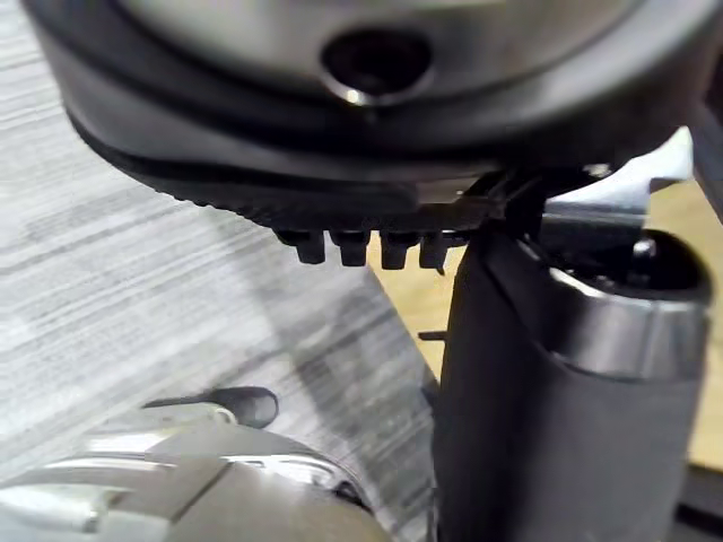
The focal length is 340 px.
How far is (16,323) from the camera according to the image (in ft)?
1.561

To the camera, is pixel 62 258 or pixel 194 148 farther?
pixel 62 258

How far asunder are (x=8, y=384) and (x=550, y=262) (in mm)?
704

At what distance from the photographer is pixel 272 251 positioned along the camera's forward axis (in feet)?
1.955

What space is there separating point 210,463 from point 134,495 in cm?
2.5

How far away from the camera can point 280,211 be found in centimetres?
6.8

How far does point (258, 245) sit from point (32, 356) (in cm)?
35.6

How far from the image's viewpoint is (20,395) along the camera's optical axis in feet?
1.541

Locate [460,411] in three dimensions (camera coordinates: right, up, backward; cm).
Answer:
(1.7, -2.5, -6.7)

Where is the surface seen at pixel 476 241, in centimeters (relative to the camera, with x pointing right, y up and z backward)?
(2.0, 0.9, -6.7)

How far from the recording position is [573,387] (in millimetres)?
50

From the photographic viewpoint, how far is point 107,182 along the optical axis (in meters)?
0.529

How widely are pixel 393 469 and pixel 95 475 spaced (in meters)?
0.596

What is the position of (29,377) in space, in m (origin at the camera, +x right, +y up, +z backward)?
(-0.499, -0.128, -0.475)

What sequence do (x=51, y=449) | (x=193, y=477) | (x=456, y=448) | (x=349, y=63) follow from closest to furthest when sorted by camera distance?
(x=349, y=63)
(x=456, y=448)
(x=193, y=477)
(x=51, y=449)

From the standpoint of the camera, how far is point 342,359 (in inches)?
24.36

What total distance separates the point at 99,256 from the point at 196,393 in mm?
258

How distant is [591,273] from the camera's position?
5.5 cm

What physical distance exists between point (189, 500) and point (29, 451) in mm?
594

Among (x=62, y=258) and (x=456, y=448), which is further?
(x=62, y=258)

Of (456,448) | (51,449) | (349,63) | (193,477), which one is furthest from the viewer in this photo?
(51,449)

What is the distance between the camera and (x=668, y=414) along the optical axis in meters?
0.050
